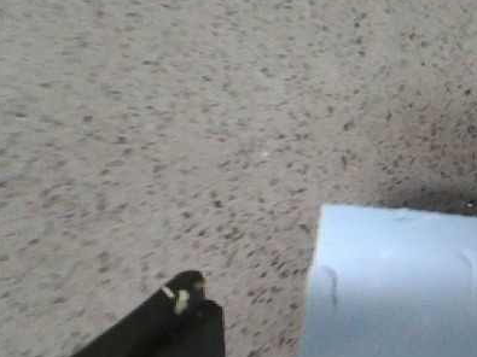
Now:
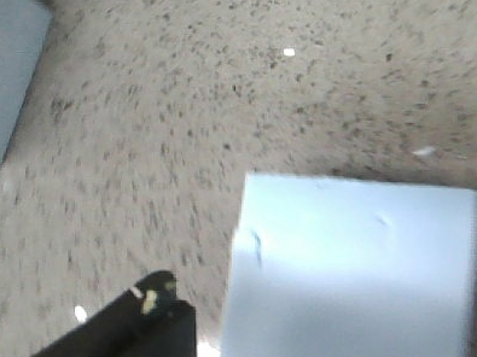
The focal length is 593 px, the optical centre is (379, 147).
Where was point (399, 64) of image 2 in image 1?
[95, 123]
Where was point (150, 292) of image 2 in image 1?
on the gripper
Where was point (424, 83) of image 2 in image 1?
[120, 138]
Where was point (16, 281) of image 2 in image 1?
out of view
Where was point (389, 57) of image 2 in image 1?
[86, 117]
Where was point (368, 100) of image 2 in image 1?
[67, 163]
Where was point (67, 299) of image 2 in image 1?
out of view
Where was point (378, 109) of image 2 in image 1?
[76, 170]
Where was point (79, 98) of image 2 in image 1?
out of view
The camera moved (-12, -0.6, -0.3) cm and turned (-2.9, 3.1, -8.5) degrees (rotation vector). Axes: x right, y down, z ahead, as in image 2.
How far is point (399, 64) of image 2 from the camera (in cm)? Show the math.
Match in image 1: (95, 123)
Lens distortion: small
Corrected for the turn = (95, 123) rotated by (2.9, -3.1, 8.5) degrees = (62, 46)
Parallax in x = 62 - 399 = -337 px
Pixels from centre = 62 - 379 = -317 px
Depth = (focal length * move right - pixels from centre * move ahead) / parallax = (593 * (-12) - (-317) * (-0.3)) / (-337) = (-7116 - 95.1) / (-337) = -7211.1 / (-337) = 21.4 cm
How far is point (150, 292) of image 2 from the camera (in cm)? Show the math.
Match in image 1: it moves with the camera, so can't triangulate
Estimated depth ~ 10.2 cm
